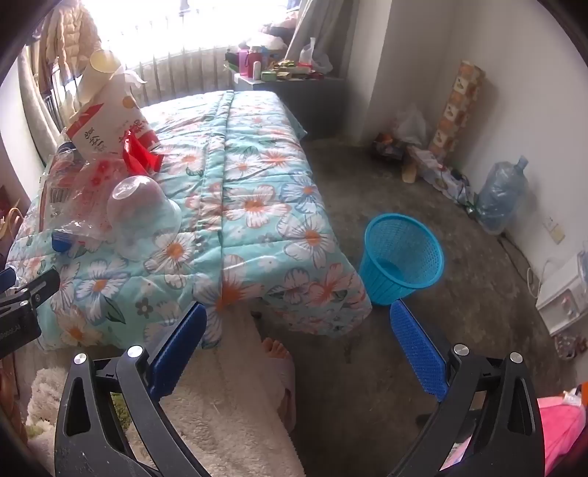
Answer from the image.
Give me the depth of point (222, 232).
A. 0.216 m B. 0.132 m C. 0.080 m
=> A.
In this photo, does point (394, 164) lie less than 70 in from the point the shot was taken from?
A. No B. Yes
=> B.
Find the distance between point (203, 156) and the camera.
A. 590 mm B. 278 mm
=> B.
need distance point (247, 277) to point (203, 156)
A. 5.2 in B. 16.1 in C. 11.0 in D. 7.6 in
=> D.
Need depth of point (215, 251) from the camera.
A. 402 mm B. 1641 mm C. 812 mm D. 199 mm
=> D.
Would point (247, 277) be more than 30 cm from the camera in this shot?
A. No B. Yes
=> A.
